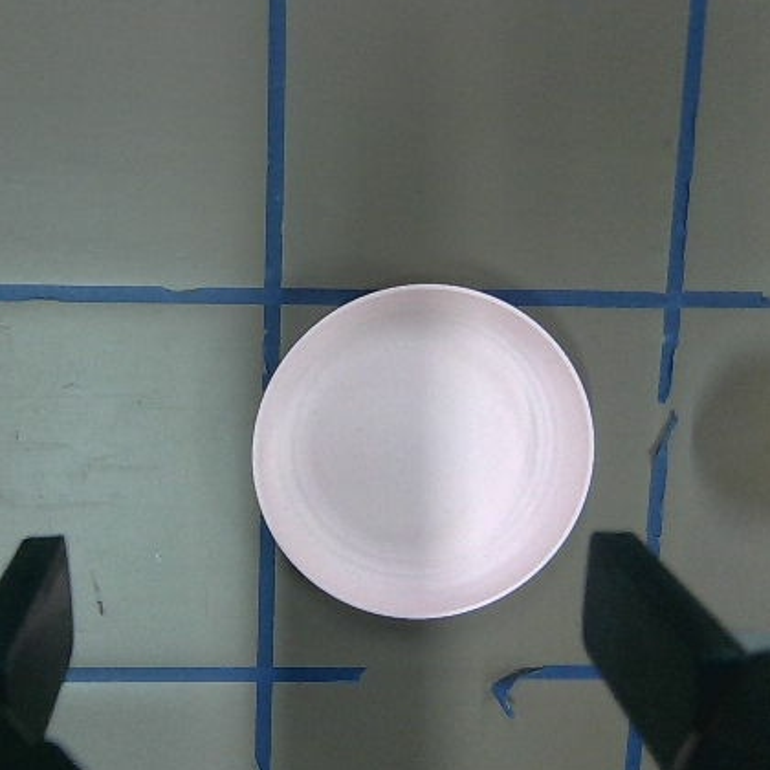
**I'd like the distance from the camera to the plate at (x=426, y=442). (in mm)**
~518 millimeters.

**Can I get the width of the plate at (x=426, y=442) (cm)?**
~19.7 centimeters.

